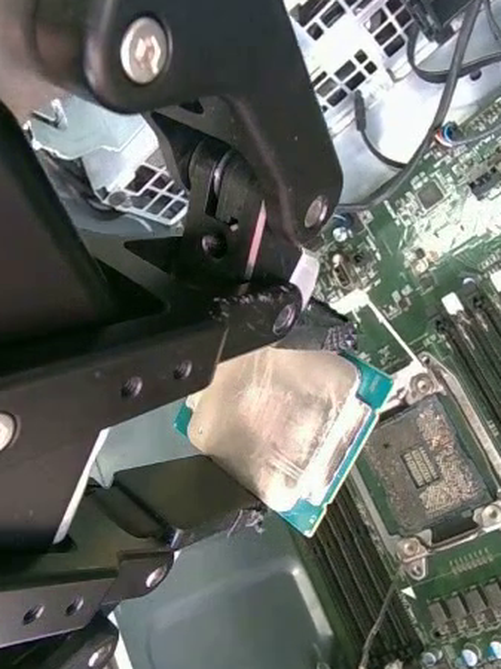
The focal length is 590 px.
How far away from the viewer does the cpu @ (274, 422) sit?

0.146 meters

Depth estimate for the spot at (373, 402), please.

0.136 meters

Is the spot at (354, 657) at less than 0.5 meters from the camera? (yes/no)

Yes

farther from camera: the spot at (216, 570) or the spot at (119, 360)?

The spot at (216, 570)

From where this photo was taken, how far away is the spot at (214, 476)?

0.149 meters

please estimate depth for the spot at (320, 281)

0.346 meters

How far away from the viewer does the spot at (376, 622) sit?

0.305 meters

